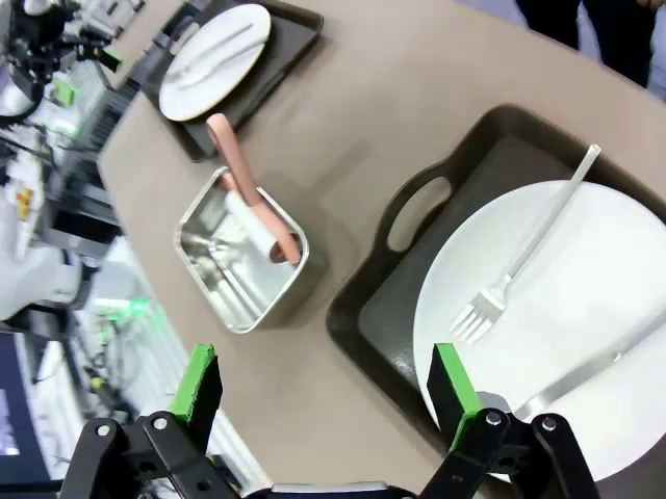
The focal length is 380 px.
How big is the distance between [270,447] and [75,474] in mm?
359

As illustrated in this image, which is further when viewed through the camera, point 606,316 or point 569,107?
point 569,107

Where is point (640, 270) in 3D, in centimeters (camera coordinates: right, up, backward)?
(25.0, -1.1, -23.6)

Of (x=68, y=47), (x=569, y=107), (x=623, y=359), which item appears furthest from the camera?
(x=68, y=47)

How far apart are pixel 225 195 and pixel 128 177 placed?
1.139 ft

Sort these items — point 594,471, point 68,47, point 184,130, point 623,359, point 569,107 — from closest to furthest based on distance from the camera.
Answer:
point 594,471 → point 623,359 → point 569,107 → point 68,47 → point 184,130

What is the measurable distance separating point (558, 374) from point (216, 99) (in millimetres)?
570

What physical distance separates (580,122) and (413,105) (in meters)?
0.18

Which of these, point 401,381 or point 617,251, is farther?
point 401,381

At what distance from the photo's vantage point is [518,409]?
26.7cm

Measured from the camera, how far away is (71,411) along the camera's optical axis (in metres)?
0.82

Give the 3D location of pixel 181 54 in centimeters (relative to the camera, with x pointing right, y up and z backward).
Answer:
(-30.8, 40.8, -64.2)

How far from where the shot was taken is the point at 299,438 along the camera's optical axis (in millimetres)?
370

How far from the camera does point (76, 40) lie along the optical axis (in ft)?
1.15

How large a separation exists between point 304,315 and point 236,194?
0.513ft

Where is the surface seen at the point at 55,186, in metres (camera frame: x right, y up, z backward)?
(-1.342, 0.339, -1.447)

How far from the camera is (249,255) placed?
17.87 inches

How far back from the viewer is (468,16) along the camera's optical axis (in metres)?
0.38

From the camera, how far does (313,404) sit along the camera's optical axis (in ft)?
1.22

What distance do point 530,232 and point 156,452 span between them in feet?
1.01

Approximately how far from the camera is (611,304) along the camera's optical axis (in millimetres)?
246

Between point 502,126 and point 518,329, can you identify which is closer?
point 518,329

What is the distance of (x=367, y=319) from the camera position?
0.36 metres
